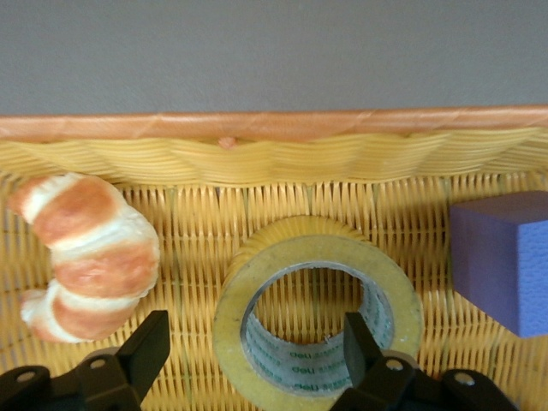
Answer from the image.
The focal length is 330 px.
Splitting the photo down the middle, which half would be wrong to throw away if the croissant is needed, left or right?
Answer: left
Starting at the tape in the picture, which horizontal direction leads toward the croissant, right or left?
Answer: left
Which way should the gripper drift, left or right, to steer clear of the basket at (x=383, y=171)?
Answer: left
